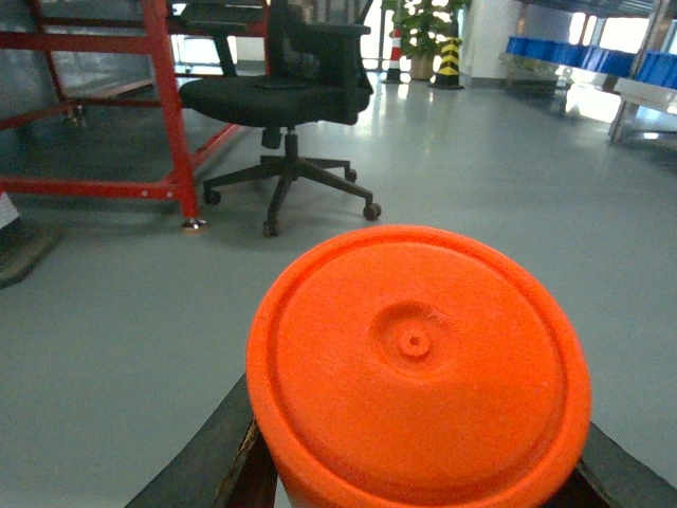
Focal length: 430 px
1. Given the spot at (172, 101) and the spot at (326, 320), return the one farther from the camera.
The spot at (172, 101)
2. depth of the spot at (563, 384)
Approx. 0.062 meters
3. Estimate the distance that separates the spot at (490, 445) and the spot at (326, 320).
Approx. 0.030 meters
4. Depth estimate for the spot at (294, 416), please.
Approx. 0.062 meters
